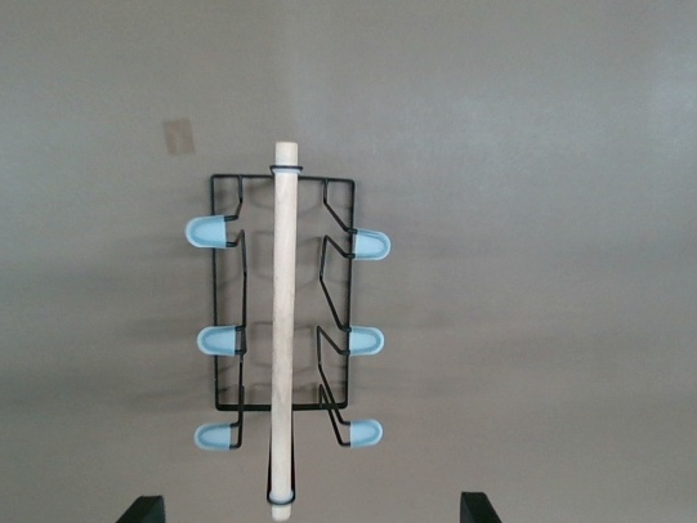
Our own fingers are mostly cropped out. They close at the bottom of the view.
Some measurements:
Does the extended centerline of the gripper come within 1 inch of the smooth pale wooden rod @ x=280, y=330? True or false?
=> false
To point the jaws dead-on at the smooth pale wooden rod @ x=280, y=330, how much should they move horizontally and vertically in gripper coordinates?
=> Shift 0.03 metres to the left and 0.04 metres up.
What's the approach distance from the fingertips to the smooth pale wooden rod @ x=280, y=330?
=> 0.15 metres in the pointing direction.
